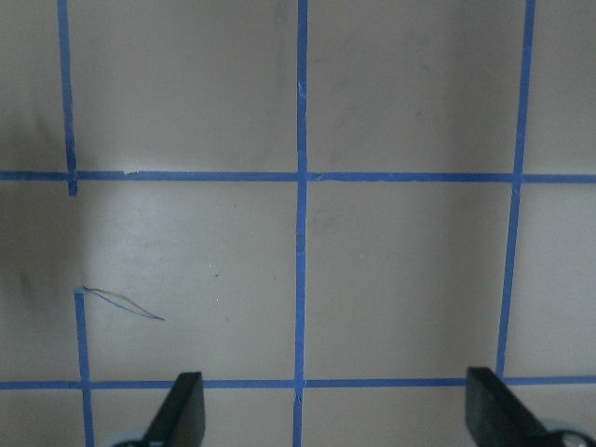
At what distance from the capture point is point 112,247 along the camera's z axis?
477mm

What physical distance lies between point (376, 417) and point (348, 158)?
31.0 centimetres

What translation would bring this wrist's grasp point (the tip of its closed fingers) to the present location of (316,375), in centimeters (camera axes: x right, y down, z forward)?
(0.7, 12.1, 34.9)

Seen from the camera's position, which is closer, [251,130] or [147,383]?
[251,130]

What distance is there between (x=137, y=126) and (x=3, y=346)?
0.30 meters

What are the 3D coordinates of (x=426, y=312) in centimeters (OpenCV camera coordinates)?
(14.6, 10.3, 50.2)

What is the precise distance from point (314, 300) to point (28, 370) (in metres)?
0.34

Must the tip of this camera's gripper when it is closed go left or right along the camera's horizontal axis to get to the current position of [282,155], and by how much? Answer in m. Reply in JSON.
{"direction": "left", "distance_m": 0.030}

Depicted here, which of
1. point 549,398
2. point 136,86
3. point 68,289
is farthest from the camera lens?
point 549,398

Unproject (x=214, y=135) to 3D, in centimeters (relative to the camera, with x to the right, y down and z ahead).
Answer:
(-9.1, -9.4, 46.2)

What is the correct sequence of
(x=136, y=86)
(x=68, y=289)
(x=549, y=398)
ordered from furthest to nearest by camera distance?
(x=549, y=398) → (x=68, y=289) → (x=136, y=86)

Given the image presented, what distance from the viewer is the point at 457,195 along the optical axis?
0.48 metres

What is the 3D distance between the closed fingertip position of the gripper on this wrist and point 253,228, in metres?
0.33

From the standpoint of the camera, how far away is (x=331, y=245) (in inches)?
19.11

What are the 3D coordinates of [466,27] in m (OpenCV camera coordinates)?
(0.174, -0.206, 0.454)

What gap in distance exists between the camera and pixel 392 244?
48.8 centimetres

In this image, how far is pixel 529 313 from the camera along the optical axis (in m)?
0.51

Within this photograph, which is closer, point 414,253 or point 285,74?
point 285,74

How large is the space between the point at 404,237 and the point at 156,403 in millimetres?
347

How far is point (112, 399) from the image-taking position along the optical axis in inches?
19.83

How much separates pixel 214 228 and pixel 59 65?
0.757ft

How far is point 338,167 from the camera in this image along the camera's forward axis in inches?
18.58

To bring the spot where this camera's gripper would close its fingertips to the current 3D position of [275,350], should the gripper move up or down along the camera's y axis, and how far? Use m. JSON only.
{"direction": "down", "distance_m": 0.090}

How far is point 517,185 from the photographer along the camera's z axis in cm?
48.3

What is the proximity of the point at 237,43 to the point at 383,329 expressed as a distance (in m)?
0.35

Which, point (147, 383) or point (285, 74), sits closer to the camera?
point (285, 74)

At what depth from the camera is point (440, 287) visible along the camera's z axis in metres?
0.50
